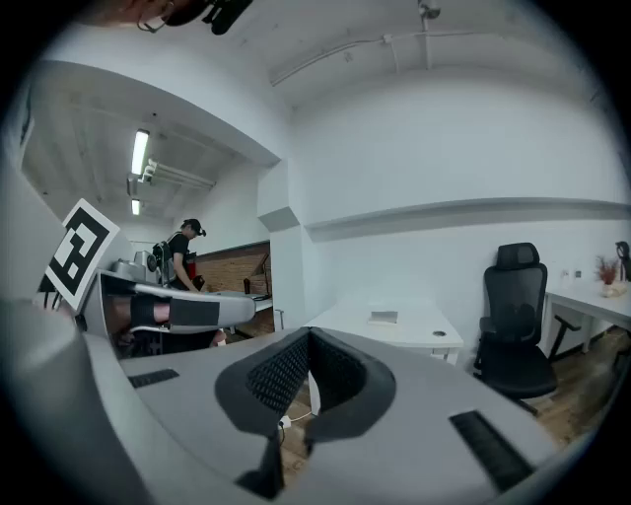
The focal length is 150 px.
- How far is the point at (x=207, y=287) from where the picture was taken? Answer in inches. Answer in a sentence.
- The point at (x=207, y=287) has a depth from the camera of 102.7 inches.
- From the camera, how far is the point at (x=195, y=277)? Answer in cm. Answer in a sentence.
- The point at (x=195, y=277) sits 227.4 centimetres from the camera.
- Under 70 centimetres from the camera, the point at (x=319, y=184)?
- No.
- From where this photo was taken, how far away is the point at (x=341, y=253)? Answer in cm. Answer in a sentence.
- Looking through the camera, the point at (x=341, y=253) is about 129.2 centimetres away.
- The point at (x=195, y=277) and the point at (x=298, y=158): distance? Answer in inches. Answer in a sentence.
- The direct distance between the point at (x=195, y=277) and the point at (x=298, y=158) works out to 102.9 inches.
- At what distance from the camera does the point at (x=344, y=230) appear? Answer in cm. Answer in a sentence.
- In this image, the depth of the point at (x=344, y=230) is roughly 128.2 centimetres.
